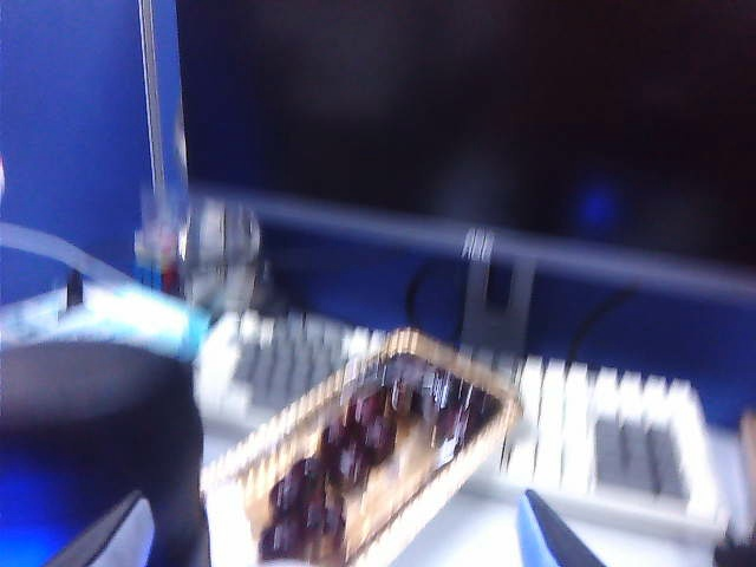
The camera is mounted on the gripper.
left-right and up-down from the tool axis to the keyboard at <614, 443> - right: 7.1 in / down: 9.4 in
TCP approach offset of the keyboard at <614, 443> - 8.9 in
